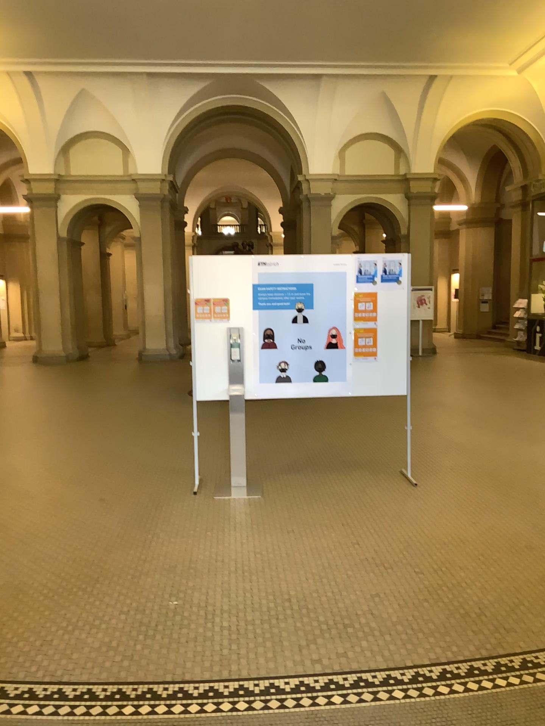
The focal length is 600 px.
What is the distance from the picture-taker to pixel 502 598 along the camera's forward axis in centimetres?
309

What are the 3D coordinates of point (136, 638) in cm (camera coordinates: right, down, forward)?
(-62, 131, 278)

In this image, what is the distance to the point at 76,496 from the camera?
4.62 m

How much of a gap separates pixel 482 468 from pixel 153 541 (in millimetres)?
2759

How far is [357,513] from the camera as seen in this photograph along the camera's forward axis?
429 cm

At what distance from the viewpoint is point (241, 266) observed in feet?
16.2

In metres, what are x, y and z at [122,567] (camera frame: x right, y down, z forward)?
(-0.87, 1.24, 3.52)

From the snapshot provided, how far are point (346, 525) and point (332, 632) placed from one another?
133 centimetres

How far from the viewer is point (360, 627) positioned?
9.34 feet

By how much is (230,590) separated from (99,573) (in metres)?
0.80

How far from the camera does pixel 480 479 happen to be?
15.7ft

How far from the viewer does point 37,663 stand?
8.53 ft

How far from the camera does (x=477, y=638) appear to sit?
274cm

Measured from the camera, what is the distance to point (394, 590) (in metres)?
3.20

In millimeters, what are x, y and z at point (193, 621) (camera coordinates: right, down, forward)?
(-379, 1291, 2914)

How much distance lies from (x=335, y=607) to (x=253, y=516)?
1352mm
